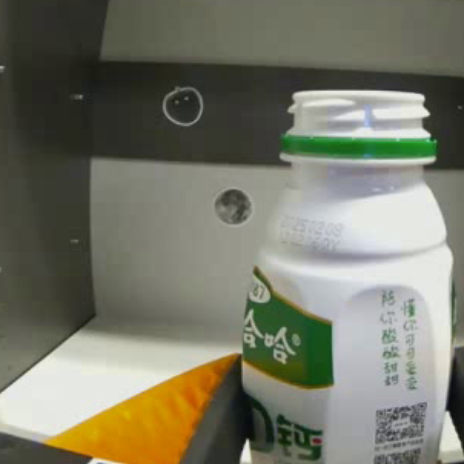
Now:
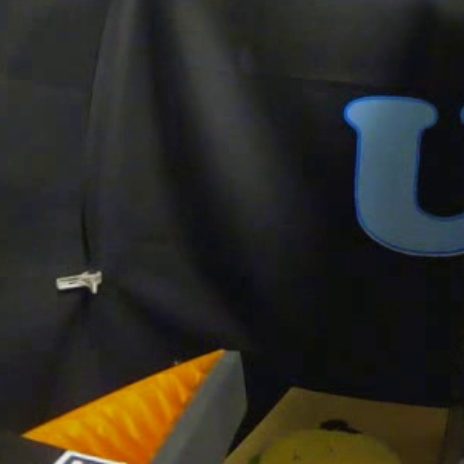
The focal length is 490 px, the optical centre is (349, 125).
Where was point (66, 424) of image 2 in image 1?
on the gripper
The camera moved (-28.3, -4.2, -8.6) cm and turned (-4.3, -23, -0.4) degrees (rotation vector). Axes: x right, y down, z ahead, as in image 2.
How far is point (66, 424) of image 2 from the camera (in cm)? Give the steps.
Same point in image 1: it moves with the camera, so can't triangulate
Depth by eye ≈ 8.1 cm
